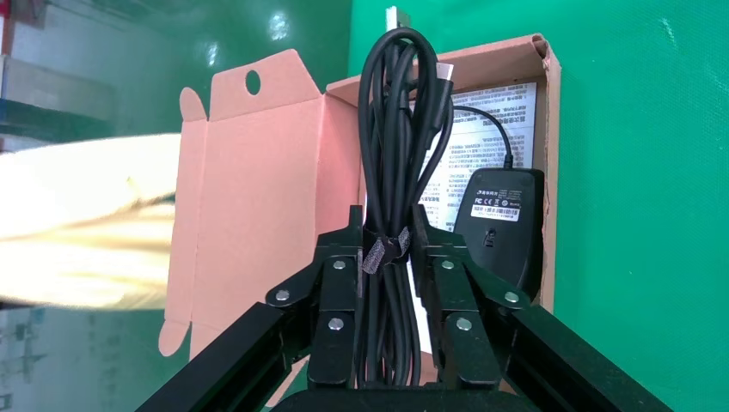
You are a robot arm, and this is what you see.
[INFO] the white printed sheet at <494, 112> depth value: 0.27 m
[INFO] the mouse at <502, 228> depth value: 0.24 m
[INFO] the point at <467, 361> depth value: 0.08 m
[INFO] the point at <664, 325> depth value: 0.20 m
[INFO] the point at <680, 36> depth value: 0.21 m
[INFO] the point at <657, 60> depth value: 0.21 m
